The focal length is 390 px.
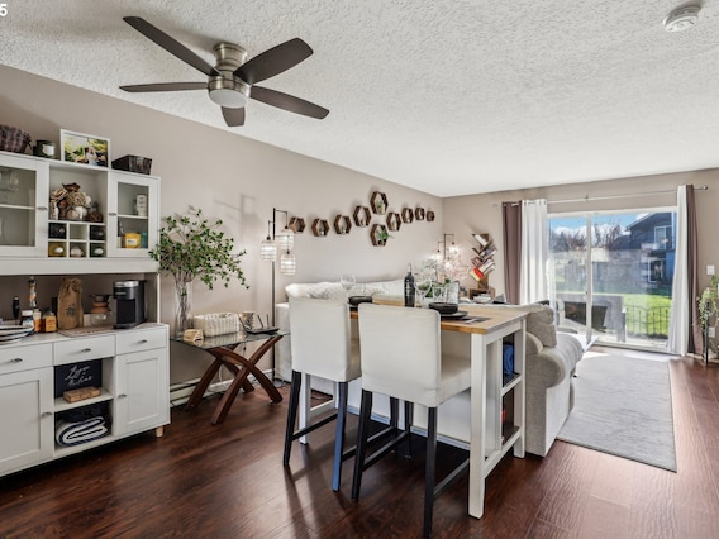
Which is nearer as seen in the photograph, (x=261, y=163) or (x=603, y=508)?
(x=603, y=508)

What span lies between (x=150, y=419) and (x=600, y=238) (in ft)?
20.9

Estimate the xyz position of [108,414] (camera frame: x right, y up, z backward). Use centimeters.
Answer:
(-173, -100, -263)

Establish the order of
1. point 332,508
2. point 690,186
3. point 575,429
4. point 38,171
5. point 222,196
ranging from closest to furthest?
point 332,508 < point 38,171 < point 575,429 < point 222,196 < point 690,186

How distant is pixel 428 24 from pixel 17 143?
2.51 metres

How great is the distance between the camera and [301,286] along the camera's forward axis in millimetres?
4187

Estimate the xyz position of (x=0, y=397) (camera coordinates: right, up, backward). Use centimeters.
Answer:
(-199, -71, -211)

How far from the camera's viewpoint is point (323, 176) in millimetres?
4818

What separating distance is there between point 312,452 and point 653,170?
5639mm

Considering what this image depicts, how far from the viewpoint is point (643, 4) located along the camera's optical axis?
1.88 m

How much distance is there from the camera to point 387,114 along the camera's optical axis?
3.29 meters

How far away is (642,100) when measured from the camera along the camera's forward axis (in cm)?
296

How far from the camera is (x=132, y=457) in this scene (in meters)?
2.50

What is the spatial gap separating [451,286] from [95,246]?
8.02 feet

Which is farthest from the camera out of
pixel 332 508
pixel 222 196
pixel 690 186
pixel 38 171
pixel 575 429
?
pixel 690 186

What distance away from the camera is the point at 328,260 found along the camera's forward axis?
16.1ft

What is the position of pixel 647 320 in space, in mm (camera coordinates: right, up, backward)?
(4230, -753, -5730)

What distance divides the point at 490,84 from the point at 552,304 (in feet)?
14.9

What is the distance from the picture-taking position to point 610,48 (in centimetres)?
226

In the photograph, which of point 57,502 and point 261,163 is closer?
point 57,502

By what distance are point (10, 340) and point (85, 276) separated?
75 cm

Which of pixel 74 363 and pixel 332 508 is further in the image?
pixel 74 363

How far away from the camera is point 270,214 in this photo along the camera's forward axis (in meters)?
4.17
